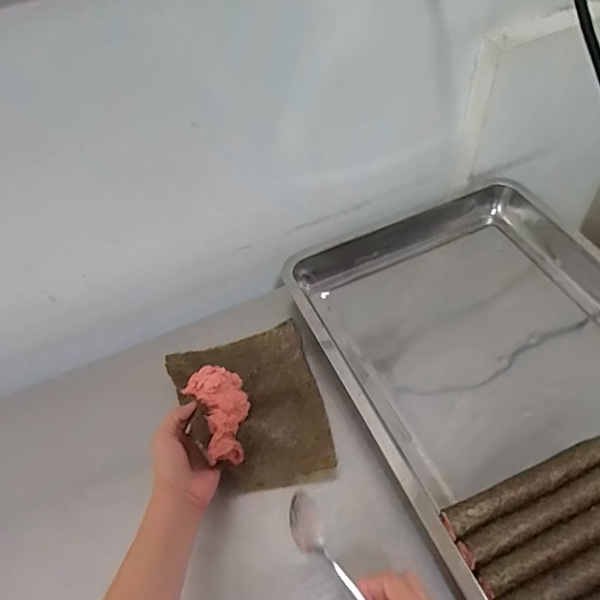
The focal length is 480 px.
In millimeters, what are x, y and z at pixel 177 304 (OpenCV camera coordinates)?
(-177, 6, 694)

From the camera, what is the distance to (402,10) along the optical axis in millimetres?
529

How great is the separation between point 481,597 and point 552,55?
636mm

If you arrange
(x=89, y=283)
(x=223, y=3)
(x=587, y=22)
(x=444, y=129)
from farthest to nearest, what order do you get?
1. (x=444, y=129)
2. (x=89, y=283)
3. (x=223, y=3)
4. (x=587, y=22)

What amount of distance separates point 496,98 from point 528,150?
0.136 m

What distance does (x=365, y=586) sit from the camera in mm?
386

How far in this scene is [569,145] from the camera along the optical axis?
751 mm

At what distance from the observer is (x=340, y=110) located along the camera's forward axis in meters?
0.604

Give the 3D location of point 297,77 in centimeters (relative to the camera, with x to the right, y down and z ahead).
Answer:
(-0.3, -25.3, 54.9)

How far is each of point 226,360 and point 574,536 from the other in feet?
1.389

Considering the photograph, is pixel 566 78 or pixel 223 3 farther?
pixel 566 78

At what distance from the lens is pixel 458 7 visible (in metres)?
0.558

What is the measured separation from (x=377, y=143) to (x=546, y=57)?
0.239 meters

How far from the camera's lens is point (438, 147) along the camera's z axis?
70.2 cm

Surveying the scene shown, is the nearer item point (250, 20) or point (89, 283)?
point (250, 20)

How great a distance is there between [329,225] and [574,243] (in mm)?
352

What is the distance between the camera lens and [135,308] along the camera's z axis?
2.214 feet

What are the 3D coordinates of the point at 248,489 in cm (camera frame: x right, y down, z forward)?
(-5.7, 20.8, 52.9)

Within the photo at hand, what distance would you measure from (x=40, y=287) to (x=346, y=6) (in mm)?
478

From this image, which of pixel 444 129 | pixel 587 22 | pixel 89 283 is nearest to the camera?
pixel 587 22

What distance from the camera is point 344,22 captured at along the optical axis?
1.695ft

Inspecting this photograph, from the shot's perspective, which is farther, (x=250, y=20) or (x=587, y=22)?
(x=250, y=20)

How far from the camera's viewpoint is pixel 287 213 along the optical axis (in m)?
0.683
